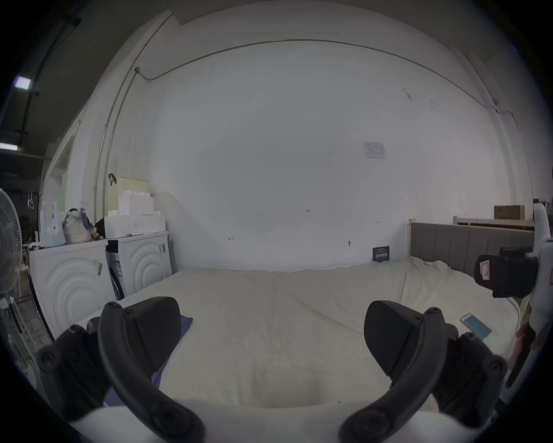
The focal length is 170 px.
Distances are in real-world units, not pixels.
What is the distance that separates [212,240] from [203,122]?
3.875 ft

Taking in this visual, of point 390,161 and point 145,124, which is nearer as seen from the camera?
point 390,161

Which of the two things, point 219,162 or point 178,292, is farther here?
point 219,162

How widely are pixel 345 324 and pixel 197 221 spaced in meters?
1.376

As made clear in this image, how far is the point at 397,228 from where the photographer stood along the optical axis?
4.072 feet

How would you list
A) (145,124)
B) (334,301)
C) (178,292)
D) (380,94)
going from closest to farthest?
(334,301) → (178,292) → (380,94) → (145,124)

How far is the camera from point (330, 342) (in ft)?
1.404

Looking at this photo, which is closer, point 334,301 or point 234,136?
point 334,301

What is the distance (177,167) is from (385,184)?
1977 millimetres

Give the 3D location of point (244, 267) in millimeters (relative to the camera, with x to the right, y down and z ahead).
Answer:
(-272, 392, 1358)

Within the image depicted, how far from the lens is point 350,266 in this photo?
1.185m

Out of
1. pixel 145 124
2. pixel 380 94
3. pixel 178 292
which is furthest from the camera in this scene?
pixel 145 124

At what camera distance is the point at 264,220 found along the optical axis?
1.346m

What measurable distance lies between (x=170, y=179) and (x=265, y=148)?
1.004 meters

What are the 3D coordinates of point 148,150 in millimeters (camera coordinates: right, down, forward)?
(-1510, -846, 1461)

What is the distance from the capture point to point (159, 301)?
0.205 ft

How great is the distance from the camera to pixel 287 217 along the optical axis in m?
1.330

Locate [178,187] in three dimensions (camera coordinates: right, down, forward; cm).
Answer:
(-95.8, -32.9, 142.0)

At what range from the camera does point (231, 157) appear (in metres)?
1.368

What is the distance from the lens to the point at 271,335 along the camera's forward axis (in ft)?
1.621

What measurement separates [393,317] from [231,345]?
1.866 feet

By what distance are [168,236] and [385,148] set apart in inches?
88.80

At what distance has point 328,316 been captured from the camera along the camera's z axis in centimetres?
58.1
